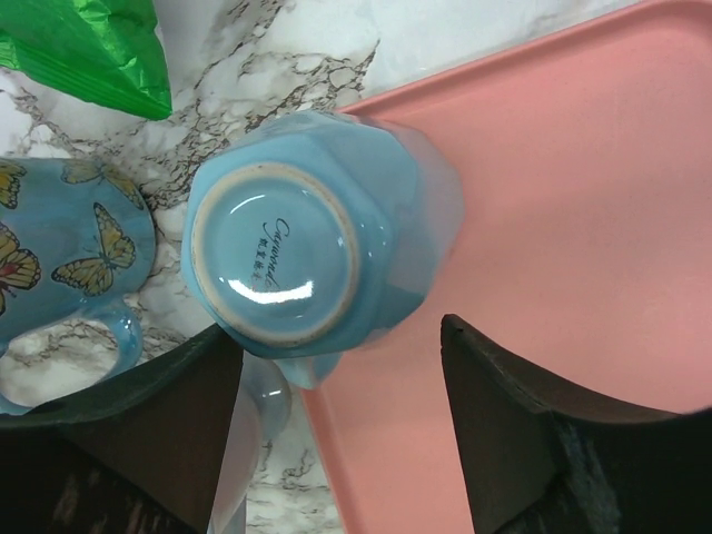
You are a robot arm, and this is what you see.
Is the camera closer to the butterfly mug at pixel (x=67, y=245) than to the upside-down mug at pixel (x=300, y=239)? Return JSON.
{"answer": false}

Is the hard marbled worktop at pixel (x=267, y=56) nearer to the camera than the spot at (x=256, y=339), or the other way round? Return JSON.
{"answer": "spot at (x=256, y=339)"}

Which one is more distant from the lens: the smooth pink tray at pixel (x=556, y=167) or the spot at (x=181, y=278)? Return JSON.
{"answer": "spot at (x=181, y=278)"}

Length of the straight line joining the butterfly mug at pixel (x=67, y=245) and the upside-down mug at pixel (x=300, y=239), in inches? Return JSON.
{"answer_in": 5.8}

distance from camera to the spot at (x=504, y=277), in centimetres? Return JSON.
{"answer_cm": 20.4}

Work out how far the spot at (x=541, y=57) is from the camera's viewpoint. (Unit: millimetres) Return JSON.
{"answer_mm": 180}

